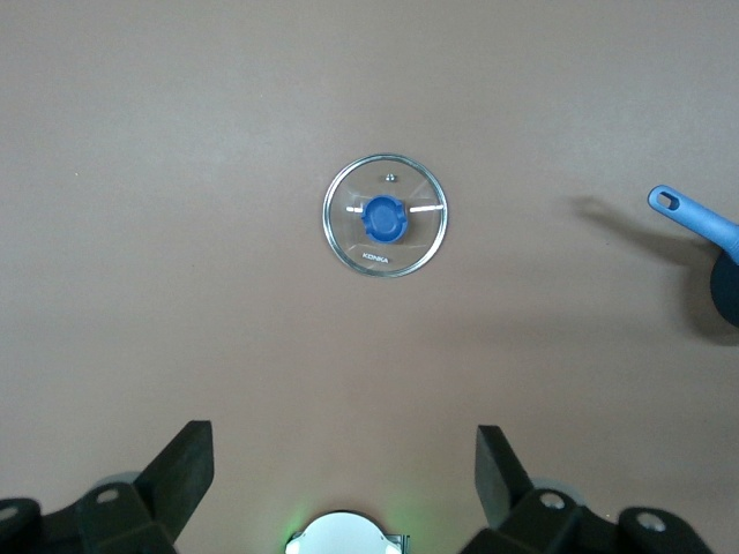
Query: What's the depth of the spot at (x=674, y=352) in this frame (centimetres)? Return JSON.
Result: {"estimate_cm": 65.3}
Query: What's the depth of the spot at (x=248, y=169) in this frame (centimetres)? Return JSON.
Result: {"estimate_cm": 62.4}
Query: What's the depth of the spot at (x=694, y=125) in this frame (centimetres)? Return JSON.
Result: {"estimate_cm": 59.3}
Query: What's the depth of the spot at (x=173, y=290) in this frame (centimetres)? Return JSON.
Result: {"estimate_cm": 66.2}
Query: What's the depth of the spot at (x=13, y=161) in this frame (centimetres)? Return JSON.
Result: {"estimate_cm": 63.2}
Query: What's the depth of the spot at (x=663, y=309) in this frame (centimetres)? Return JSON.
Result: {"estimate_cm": 64.1}
